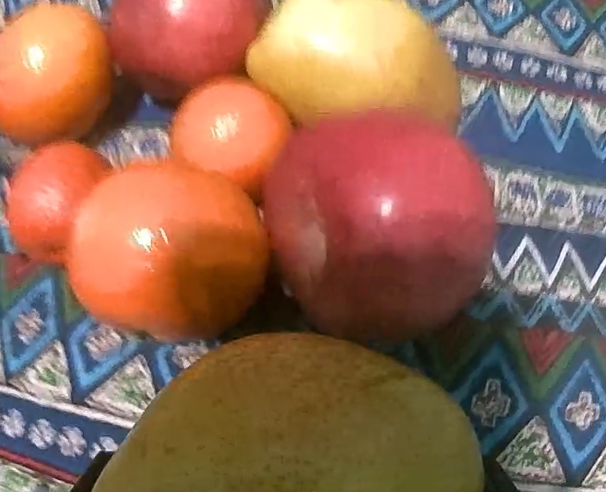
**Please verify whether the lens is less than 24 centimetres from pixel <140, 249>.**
Yep

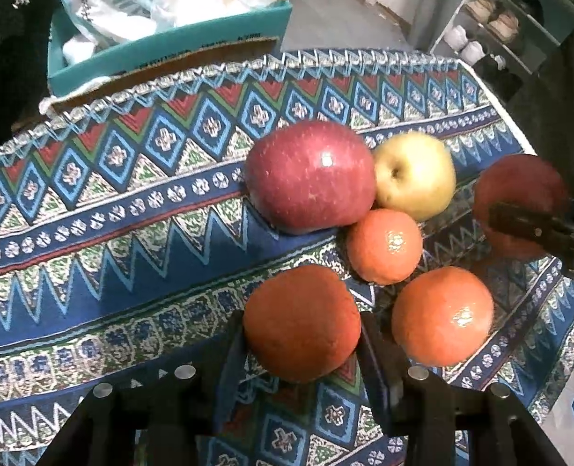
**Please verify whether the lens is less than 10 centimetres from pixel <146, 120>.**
Nope

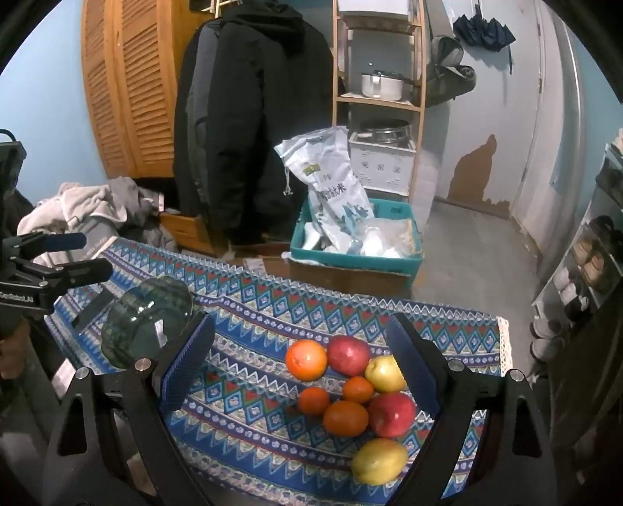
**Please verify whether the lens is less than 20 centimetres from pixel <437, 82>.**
Nope

